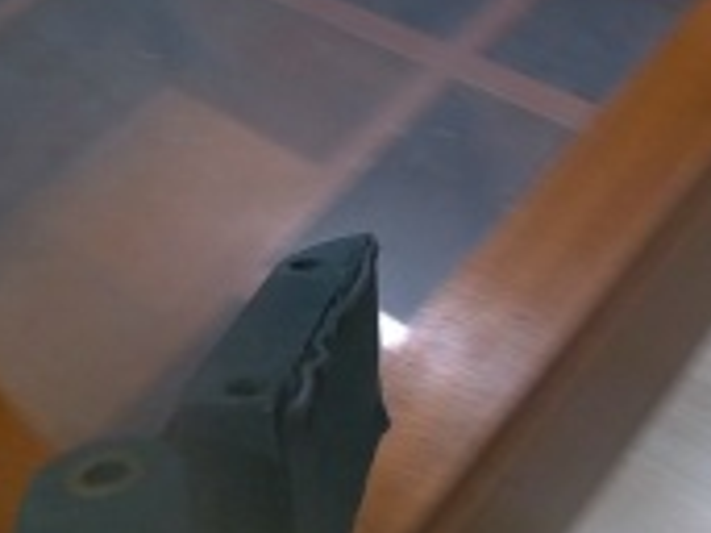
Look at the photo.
camera to the point at [280, 102] longer than camera to the point at [417, 322]? (Y/N) Answer: Y.
camera to the point at [446, 147] longer than camera to the point at [93, 151]? (Y/N) Answer: N.
camera to the point at [293, 118] longer than camera to the point at [147, 410]? (Y/N) Answer: Y.
please estimate depth for the point at [185, 64]
(in cm) Reply in plain English. Answer: The depth of the point at [185, 64] is 22.7 cm.
How long would a straight line from the point at [185, 64] to the point at [446, 147] be (cm)? Reply in plain English. Answer: The Euclidean distance from the point at [185, 64] to the point at [446, 147] measures 7.6 cm.
Estimate the real-world distance between the point at [293, 118] and the point at [417, 322]. (in cm) Reply in plain English. Answer: The point at [417, 322] lies at a distance from the point at [293, 118] of about 6.9 cm.
